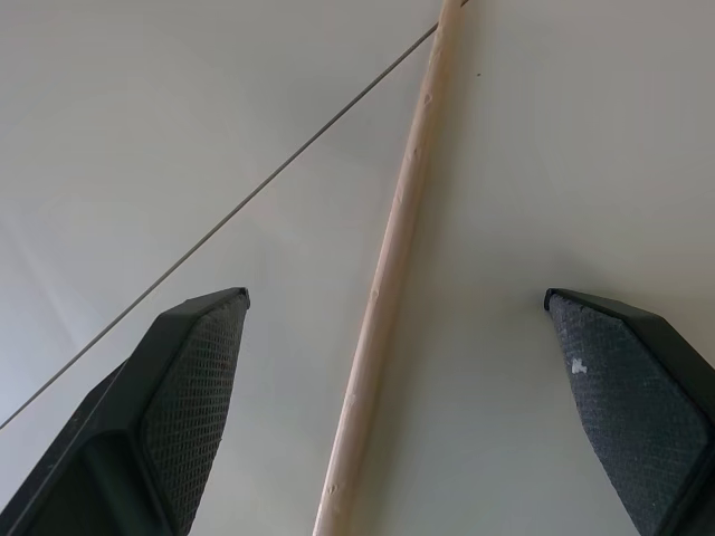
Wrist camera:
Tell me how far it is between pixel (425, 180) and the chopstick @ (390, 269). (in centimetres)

2.5

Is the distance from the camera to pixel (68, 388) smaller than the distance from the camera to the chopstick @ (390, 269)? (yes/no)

no

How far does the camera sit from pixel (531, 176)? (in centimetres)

10.6

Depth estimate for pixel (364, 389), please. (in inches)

4.2

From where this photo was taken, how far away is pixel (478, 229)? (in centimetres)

10.7

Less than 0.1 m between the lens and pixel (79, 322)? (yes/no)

no

